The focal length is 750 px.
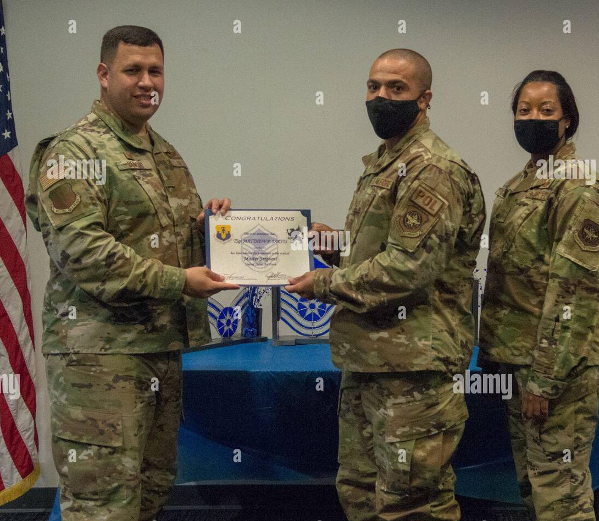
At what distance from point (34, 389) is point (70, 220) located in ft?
5.12

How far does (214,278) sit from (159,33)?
1.89 m

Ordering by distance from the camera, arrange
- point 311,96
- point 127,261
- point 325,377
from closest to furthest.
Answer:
point 127,261 < point 325,377 < point 311,96

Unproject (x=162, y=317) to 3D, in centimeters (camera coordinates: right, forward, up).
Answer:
(-43, 234, -18)

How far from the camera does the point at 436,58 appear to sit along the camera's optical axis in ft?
12.1

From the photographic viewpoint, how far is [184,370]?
2969 mm

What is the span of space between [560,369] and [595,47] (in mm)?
2061

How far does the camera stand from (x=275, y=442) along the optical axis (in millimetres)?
3058

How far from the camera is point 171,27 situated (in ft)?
12.1

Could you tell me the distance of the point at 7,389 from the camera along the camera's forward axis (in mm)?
3365

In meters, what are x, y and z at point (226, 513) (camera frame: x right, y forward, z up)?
(-0.34, 3.51, -1.19)

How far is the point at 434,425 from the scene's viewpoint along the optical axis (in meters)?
2.21

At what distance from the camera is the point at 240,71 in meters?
3.72

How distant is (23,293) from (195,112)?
120 centimetres

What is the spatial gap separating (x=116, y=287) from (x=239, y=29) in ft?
6.47

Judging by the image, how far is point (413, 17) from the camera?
3659mm

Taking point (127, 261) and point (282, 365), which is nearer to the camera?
point (127, 261)

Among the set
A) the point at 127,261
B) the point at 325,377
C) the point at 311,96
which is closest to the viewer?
the point at 127,261

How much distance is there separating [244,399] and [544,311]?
1.29 meters

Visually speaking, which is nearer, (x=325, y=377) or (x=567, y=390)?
(x=567, y=390)

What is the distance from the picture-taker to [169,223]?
2.38 metres

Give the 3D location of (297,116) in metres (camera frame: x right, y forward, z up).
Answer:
(-0.01, 3.73, 0.72)

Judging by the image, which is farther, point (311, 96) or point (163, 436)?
point (311, 96)
